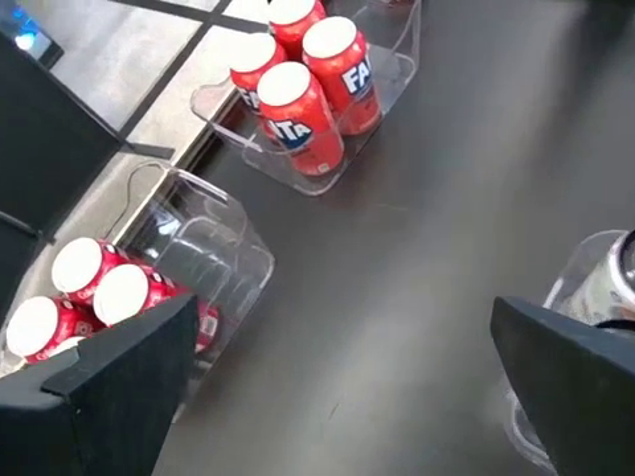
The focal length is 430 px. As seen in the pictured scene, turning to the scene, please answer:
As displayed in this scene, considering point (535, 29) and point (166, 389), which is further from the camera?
point (535, 29)

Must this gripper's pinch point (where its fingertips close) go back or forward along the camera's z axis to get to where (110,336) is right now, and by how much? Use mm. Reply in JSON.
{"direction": "back", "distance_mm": 33}

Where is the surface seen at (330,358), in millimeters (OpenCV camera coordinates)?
(12, 122, 431)

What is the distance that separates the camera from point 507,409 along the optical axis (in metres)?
0.369

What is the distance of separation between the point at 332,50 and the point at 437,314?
0.278m

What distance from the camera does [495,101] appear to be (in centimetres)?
49.7

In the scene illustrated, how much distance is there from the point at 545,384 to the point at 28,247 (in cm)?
209.8

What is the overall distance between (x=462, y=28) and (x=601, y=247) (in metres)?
0.330

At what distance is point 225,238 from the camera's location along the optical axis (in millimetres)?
527

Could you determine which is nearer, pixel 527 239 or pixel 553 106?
pixel 527 239

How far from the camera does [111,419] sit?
68 mm

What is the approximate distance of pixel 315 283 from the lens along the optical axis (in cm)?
47.0

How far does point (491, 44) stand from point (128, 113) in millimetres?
1876

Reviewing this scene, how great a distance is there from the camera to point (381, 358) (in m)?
0.417

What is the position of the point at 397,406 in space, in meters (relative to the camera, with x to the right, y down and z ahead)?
(0.074, 0.156, 0.395)

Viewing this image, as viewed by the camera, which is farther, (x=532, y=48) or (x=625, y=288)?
(x=532, y=48)

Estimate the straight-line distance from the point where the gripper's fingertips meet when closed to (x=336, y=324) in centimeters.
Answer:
34.2

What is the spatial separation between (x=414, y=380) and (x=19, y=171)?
1.792 metres

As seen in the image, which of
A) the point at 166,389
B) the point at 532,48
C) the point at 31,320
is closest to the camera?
the point at 166,389

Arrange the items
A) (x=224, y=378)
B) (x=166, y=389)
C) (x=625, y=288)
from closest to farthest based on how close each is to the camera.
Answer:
(x=166, y=389) < (x=625, y=288) < (x=224, y=378)

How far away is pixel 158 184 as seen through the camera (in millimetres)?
571

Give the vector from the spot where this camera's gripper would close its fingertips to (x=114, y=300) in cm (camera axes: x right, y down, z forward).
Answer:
(-18.7, 3.6, 26.3)

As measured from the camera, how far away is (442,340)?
1.336ft

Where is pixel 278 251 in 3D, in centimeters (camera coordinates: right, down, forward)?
(-4.6, 1.6, 50.0)

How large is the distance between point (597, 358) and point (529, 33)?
560 millimetres

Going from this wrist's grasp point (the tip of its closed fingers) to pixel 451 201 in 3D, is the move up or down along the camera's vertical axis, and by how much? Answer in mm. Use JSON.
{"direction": "up", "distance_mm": 59}

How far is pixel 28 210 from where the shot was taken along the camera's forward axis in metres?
1.708
